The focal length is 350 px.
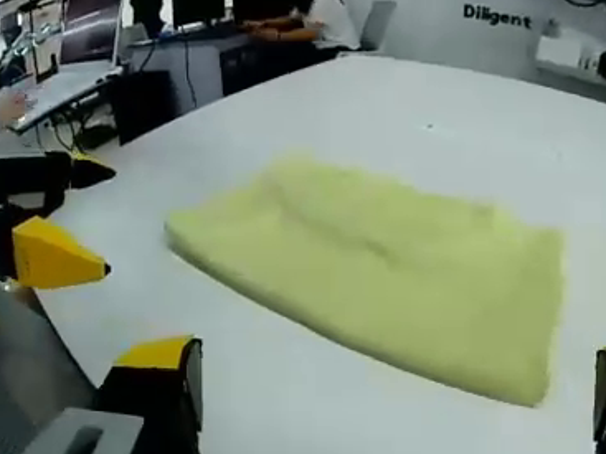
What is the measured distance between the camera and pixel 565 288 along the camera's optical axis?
24.7cm

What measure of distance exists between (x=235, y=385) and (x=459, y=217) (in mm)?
270

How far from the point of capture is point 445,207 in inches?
13.99

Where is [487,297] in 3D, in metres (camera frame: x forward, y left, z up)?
(0.255, -0.149, -0.062)

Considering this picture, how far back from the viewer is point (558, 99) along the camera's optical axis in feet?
2.361

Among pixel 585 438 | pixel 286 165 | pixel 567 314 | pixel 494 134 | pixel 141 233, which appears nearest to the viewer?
pixel 585 438

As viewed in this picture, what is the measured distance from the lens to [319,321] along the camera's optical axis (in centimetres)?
26.4

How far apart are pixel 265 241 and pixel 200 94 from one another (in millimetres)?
2234

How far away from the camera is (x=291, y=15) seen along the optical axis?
1.973m

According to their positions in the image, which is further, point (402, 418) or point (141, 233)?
point (141, 233)

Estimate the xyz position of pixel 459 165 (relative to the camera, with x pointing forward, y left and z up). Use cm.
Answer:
(44.1, -21.5, 8.3)

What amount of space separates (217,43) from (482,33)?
1923mm

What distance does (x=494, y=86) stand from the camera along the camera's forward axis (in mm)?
797

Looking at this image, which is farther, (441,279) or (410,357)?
(441,279)

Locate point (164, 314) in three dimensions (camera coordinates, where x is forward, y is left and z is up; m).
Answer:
(0.281, 0.123, -0.076)

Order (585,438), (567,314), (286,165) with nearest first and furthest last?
(585,438)
(567,314)
(286,165)

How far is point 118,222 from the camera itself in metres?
0.396

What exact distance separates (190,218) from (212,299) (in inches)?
4.27

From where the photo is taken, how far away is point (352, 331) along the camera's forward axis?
253 mm

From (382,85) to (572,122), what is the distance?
474 mm

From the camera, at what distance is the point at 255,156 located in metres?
0.506

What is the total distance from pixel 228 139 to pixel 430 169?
0.330 meters
